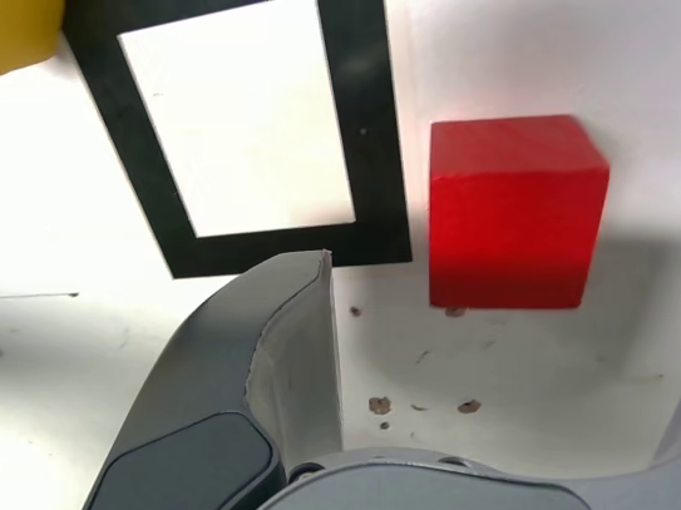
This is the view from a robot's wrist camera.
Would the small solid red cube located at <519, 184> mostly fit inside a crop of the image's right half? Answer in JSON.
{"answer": "yes"}

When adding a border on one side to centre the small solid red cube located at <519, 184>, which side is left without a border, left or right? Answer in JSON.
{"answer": "left"}

